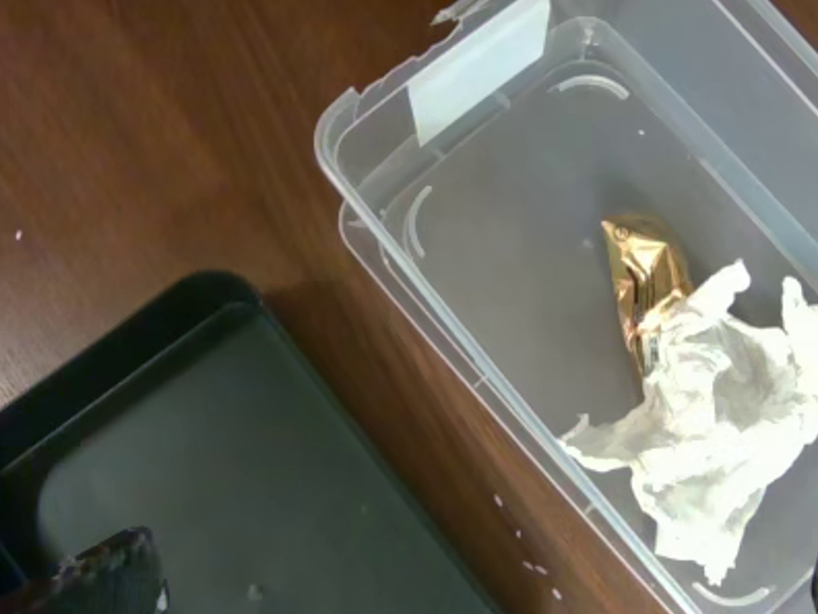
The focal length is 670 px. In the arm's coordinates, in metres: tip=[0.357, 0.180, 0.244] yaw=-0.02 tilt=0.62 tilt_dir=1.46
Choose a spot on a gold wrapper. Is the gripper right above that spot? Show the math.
Gold wrapper: at (647, 263)
Going straight down, the gripper lands at: (458, 465)
Error right in the image ≈ 0.090 m
Error up in the image ≈ 0.100 m
Image right, in the arm's axes = (cos(yaw), sin(yaw)) = (cos(-0.02), sin(-0.02)) = (1.000, -0.020)
Image up, in the arm's axes = (-sin(yaw), cos(yaw)) = (0.020, 1.000)
Move = error right × image right + error up × image up = 0.090 × (1.000, -0.020) + 0.100 × (0.020, 1.000) = (0.092, 0.098) m
Target = tip + move = (0.357, 0.180) + (0.092, 0.098) = (0.449, 0.278) m
Distance to move = √(0.092² + 0.098²) = 0.134 m
Lined up (within 0.02 m)? 0.134 ≥ 0.02, so no
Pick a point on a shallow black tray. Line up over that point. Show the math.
Shallow black tray: at (184, 435)
Going straight down, the gripper lands at: (458, 465)
Error right in the image ≈ -0.138 m
Error up in the image ≈ 0.013 m
Image right, in the arm's axes = (cos(yaw), sin(yaw)) = (cos(-0.02), sin(-0.02)) = (1.000, -0.020)
Image up, in the arm's axes = (-sin(yaw), cos(yaw)) = (0.020, 1.000)
Move = error right × image right + error up × image up = -0.138 × (1.000, -0.020) + 0.013 × (0.020, 1.000) = (-0.138, 0.016) m
Target = tip + move = (0.357, 0.180) + (-0.138, 0.016) = (0.219, 0.196) m
Distance to move = √((-0.138)² + 0.016²) = 0.139 m
Already lined up (within 0.02 m)? 0.139 ≥ 0.02, so no
